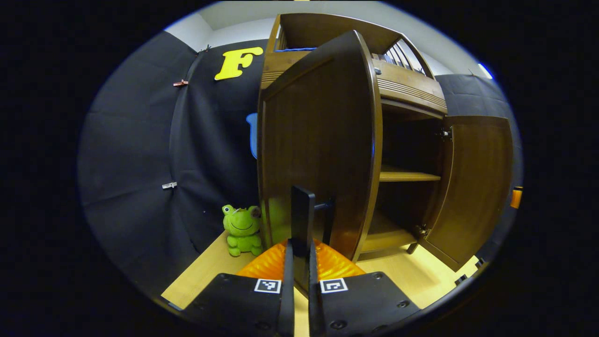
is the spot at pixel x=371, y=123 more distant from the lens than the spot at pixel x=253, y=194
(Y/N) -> N.
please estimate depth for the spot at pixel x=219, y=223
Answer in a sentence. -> It's roughly 817 mm from the lens.
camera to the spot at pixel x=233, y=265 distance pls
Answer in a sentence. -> The spot at pixel x=233, y=265 sits about 387 mm away.
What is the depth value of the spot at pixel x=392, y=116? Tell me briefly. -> Depth: 531 mm.
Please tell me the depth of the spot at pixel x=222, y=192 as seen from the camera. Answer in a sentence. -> I'd say 784 mm.
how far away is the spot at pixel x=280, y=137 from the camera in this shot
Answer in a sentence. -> That's 246 mm.
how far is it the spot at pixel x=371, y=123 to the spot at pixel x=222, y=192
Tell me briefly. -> Somewhere around 866 mm.
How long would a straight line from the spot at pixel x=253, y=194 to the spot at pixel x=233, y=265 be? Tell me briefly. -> About 464 mm, straight-line.
